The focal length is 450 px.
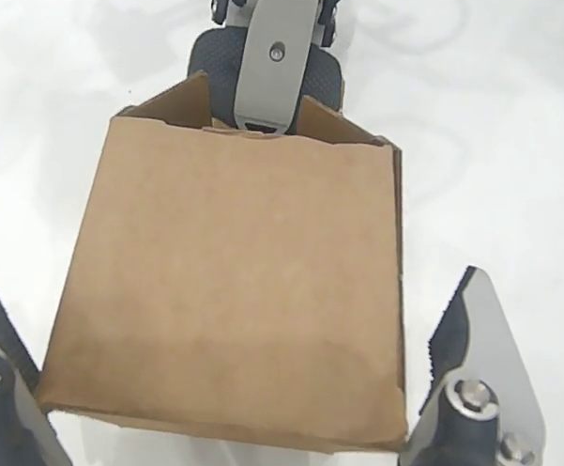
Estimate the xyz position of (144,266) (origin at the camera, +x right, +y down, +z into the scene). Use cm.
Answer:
(-3.2, 0.8, 10.3)

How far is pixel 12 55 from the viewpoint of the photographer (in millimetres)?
237

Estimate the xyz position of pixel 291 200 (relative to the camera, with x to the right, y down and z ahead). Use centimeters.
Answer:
(0.2, -0.8, 11.5)

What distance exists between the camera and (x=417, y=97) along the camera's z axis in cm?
24.8

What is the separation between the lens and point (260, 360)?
9.6 cm

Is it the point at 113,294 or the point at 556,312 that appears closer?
the point at 113,294

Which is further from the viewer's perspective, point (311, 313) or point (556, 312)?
point (556, 312)

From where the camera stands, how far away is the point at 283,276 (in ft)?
0.34

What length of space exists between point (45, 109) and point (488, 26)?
0.26 meters

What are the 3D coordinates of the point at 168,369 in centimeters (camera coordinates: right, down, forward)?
(-2.4, 2.9, 9.3)

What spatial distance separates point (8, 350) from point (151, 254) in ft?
0.12

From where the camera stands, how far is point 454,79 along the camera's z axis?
0.26 metres

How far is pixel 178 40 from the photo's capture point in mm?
251

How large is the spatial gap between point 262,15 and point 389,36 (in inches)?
5.70

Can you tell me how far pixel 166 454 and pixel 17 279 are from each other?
0.10m

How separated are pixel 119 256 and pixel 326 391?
56 millimetres

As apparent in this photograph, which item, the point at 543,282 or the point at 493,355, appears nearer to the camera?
the point at 493,355

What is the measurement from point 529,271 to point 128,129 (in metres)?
0.18

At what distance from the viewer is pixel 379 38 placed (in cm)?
26.5

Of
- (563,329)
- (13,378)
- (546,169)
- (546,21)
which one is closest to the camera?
(13,378)

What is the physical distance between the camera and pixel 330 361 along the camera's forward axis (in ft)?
0.32

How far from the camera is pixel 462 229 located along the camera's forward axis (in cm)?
21.4

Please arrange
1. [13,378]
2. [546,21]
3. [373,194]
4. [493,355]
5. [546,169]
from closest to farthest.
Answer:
[13,378] < [493,355] < [373,194] < [546,169] < [546,21]
